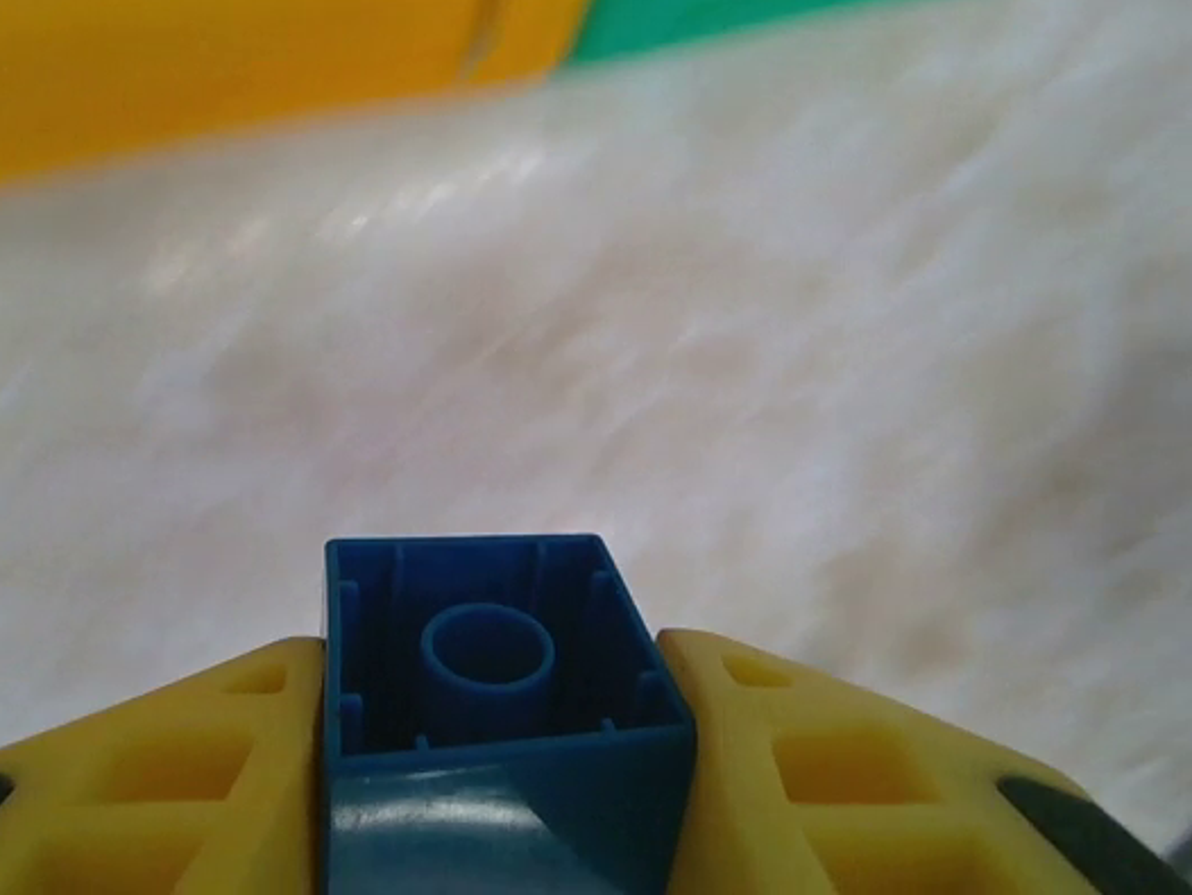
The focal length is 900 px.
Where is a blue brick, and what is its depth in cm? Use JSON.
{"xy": [501, 628], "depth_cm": 9.5}
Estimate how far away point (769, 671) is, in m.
0.082
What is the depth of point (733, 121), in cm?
19.7
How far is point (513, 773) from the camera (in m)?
0.072
